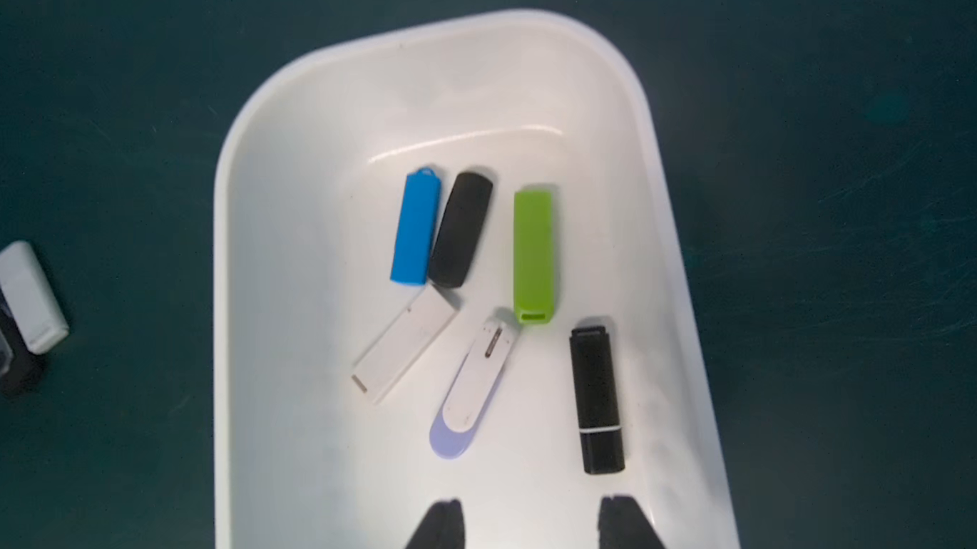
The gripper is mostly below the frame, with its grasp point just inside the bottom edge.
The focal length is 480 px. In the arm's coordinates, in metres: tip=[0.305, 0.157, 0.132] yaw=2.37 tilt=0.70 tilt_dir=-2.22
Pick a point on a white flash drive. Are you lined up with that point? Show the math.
White flash drive: at (423, 318)
Going straight down, the gripper lands at: (550, 455)
Error right in the image ≈ -0.060 m
Error up in the image ≈ 0.057 m
Image right, in the arm's axes = (cos(yaw), sin(yaw)) = (cos(2.37), sin(2.37)) = (-0.717, 0.697)
Image up, in the arm's axes = (-sin(yaw), cos(yaw)) = (-0.697, -0.717)
Move = error right · image right + error up · image up = -0.060 · (-0.717, 0.697) + 0.057 · (-0.697, -0.717) = (0.003, -0.083) m
Target = tip + move = (0.305, 0.157) + (0.003, -0.083) = (0.308, 0.074) m
Length of the move = √(0.003² + (-0.083)²) = 0.083 m
Lined up (within 0.02 m)? 0.083 ≥ 0.02, so no
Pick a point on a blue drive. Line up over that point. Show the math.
Blue drive: at (423, 185)
Going straight down, the gripper lands at: (550, 455)
Error right in the image ≈ -0.061 m
Error up in the image ≈ 0.119 m
Image right, in the arm's axes = (cos(yaw), sin(yaw)) = (cos(2.37), sin(2.37)) = (-0.717, 0.697)
Image up, in the arm's axes = (-sin(yaw), cos(yaw)) = (-0.697, -0.717)
Move = error right · image right + error up · image up = -0.061 · (-0.717, 0.697) + 0.119 · (-0.697, -0.717) = (-0.039, -0.128) m
Target = tip + move = (0.305, 0.157) + (-0.039, -0.128) = (0.266, 0.029) m
Length of the move = √((-0.039)² + (-0.128)²) = 0.134 m
Already lined up (within 0.02 m)? 0.134 ≥ 0.02, so no
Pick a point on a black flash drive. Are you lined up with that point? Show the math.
Black flash drive: at (466, 205)
Going straight down, the gripper lands at: (550, 455)
Error right in the image ≈ -0.040 m
Error up in the image ≈ 0.109 m
Image right, in the arm's axes = (cos(yaw), sin(yaw)) = (cos(2.37), sin(2.37)) = (-0.717, 0.697)
Image up, in the arm's axes = (-sin(yaw), cos(yaw)) = (-0.697, -0.717)
Move = error right · image right + error up · image up = -0.040 · (-0.717, 0.697) + 0.109 · (-0.697, -0.717) = (-0.047, -0.106) m
Target = tip + move = (0.305, 0.157) + (-0.047, -0.106) = (0.258, 0.051) m
Length of the move = √((-0.047)² + (-0.106)²) = 0.116 m
Lined up (within 0.02 m)? 0.116 ≥ 0.02, so no
